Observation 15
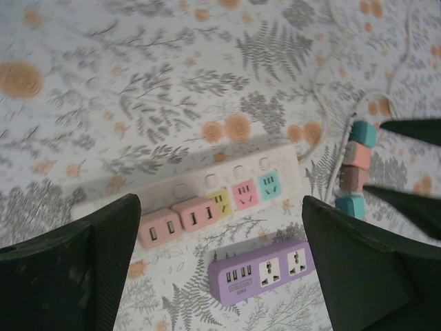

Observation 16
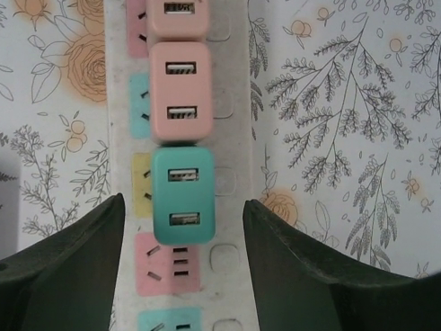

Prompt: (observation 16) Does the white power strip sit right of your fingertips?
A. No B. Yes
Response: B

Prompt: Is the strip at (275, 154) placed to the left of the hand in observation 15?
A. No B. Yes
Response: A

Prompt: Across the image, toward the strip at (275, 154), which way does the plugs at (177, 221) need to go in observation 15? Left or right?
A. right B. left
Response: A

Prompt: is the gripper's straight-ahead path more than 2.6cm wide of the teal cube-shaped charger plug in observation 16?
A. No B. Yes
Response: A

